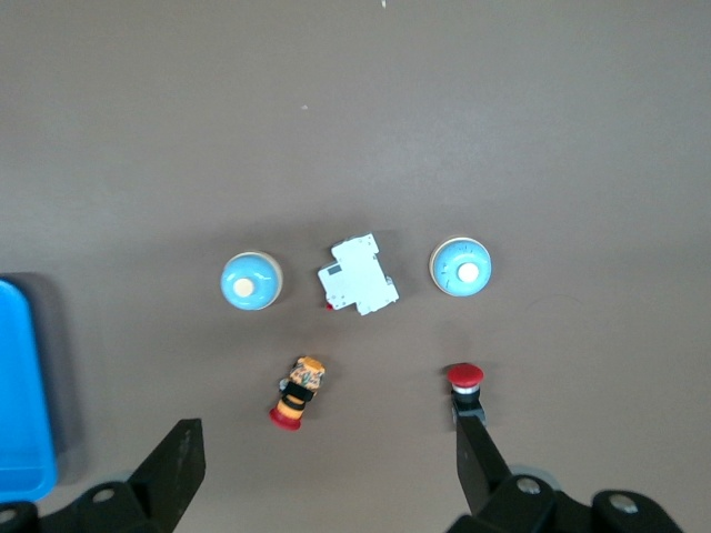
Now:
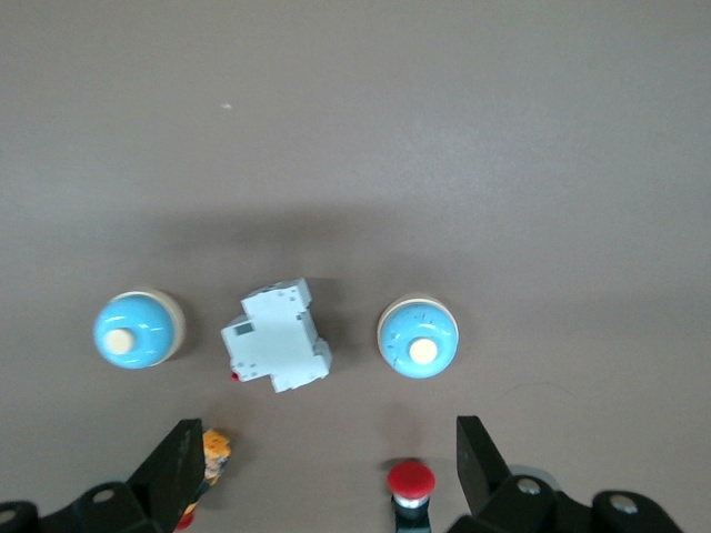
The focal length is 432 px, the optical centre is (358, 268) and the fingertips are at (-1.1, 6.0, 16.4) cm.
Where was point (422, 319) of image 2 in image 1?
[465, 250]
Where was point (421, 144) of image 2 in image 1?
[451, 123]
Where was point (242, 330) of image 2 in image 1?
[333, 271]
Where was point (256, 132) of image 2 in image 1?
[328, 124]
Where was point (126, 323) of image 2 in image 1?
[245, 274]
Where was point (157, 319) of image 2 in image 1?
[265, 270]
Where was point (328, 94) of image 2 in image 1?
[379, 92]
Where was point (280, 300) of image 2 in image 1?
[360, 245]
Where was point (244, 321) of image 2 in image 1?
[334, 264]
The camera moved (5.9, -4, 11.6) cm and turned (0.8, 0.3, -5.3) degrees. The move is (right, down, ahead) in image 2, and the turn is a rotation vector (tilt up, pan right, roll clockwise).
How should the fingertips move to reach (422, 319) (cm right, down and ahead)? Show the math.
In image 1: (465, 250)
Lens distortion: small
Corrected for the turn = (465, 250) rotated by (-0.8, -0.3, 5.3) degrees = (463, 266)
Parallax in y = 266 − 319 = -53 px
Pixels from centre = 266 − 268 = -2 px
Depth = (focal length × move down − pixels from centre × move ahead) ÷ parallax = (432 × (-4) − (-2) × 11.6) ÷ (-53) = (-1728 − (-23.2)) ÷ (-53) = -1704.8 ÷ (-53) = 32.2 cm
Right of the camera = (x − centre x) × depth ÷ focal length = (422 − 358) × 32.2 ÷ 432 = 4.8 cm
Down from the camera = (y − centre y) × depth ÷ focal length = (319 − 268) × 32.2 ÷ 432 = 3.8 cm
Offset = (right, down, depth) − fingertips = (4.8, 3.8, 32.2) − (-1.1, 6.0, 16.4) = (5.9, -2.2, 15.8) cm
Is that point where the fingertips would close? no
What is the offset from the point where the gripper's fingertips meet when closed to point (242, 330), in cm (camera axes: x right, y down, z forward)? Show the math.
In image 1: (333, 271)
Lens distortion: small
Corrected for the turn = (333, 271) rotated by (-0.8, -0.3, 5.3) degrees = (330, 275)
Parallax in x = 330 − 242 = 88 px
Pixels from centre = 330 − 358 = -28 px
Depth = (focal length × move right − pixels from centre × move ahead) ÷ parallax = (432 × 5.9 − (-28) × 11.6) ÷ 88 = (2548.8 − (-324.8)) ÷ 88 = 2873.6 ÷ 88 = 32.7 cm
Right of the camera = (x − centre x) × depth ÷ focal length = (242 − 358) × 32.7 ÷ 432 = -8.8 cm
Down from the camera = (y − centre y) × depth ÷ focal length = (330 − 268) × 32.7 ÷ 432 = 4.7 cm
Offset = (right, down, depth) − fingertips = (-8.8, 4.7, 32.7) − (-1.1, 6.0, 16.4) = (-7.7, -1.3, 16.3) cm
Is that point where the fingertips would close? no
